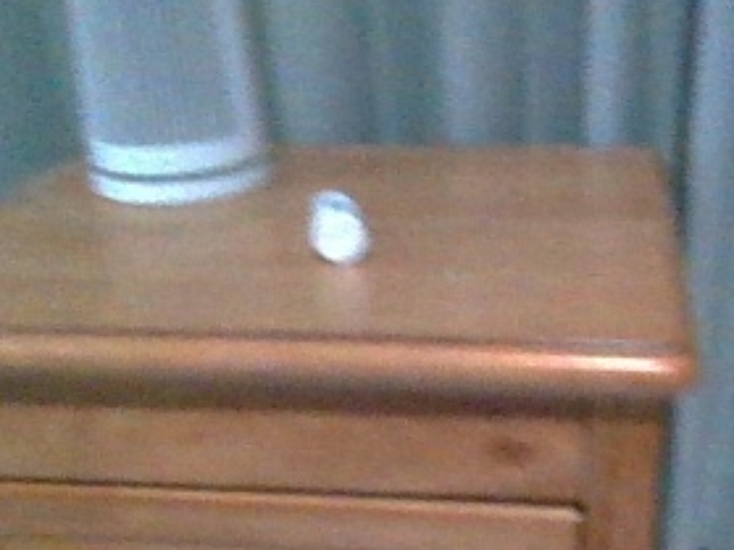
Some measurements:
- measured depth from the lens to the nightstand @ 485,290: 22.5in
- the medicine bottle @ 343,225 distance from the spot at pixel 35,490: 9.0in
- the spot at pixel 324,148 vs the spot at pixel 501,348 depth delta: 14.7in
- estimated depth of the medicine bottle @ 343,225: 24.8in
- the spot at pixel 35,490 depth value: 23.6in
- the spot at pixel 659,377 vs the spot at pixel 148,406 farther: the spot at pixel 148,406
